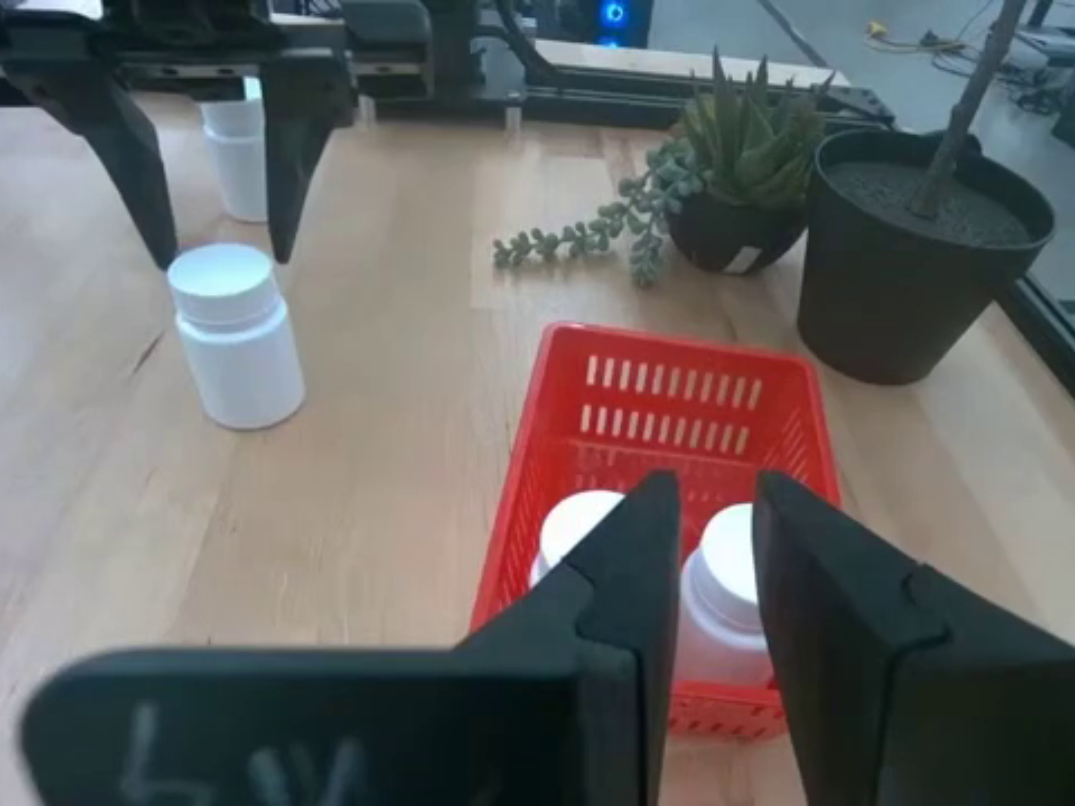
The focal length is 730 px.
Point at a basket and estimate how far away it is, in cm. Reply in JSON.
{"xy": [643, 401], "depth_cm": 31.7}
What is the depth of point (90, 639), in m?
0.236
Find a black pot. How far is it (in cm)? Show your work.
Position in the image: (899, 287)
Opposite edges: (810, 242), (1010, 282)
Size in pixels = √((1010 − 810)² + (282 − 242)²) = 204 px
True size ≈ 9.5 cm
Distance = focal length × true size ÷ size in pixels = 730 × 9.5 ÷ 204 = 34.0 cm
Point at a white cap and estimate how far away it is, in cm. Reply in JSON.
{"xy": [222, 272], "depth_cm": 27.9}
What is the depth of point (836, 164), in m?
0.381
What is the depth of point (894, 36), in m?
3.859
